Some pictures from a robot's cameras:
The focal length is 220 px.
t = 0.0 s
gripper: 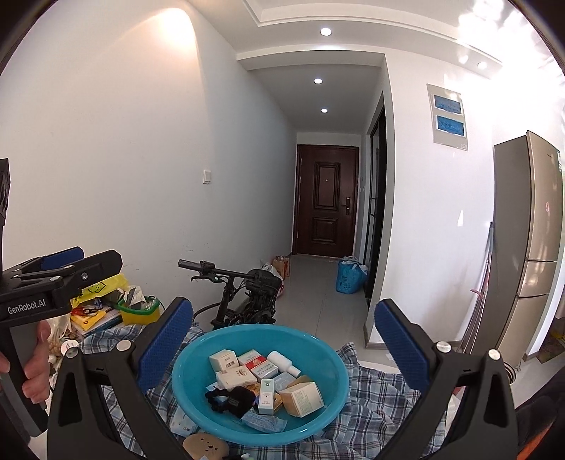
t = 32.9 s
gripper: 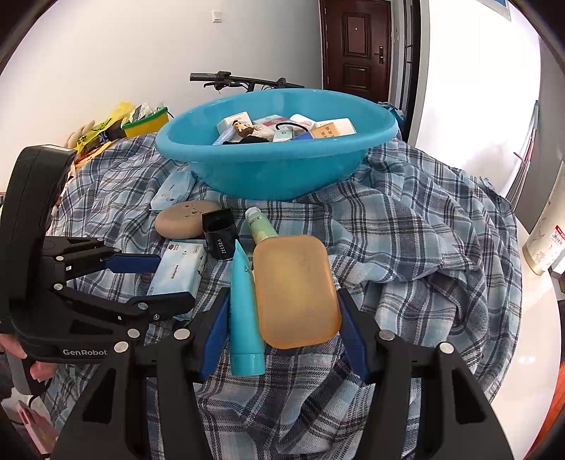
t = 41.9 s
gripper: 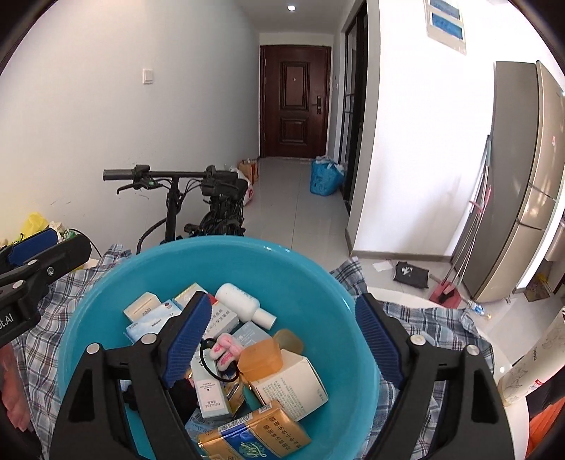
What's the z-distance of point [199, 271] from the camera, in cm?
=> 30.6 cm
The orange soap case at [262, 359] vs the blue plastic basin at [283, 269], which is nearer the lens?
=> the orange soap case
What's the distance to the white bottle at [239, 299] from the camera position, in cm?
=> 28.9 cm
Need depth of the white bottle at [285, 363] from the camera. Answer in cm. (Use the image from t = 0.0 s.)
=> 46.7 cm
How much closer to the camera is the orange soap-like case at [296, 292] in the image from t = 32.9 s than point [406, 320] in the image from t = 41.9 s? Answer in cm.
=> 19.1 cm
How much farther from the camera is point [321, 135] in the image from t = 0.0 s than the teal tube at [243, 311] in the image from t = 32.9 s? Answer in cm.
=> 382.4 cm
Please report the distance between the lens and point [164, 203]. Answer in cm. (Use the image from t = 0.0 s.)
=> 104.7 cm
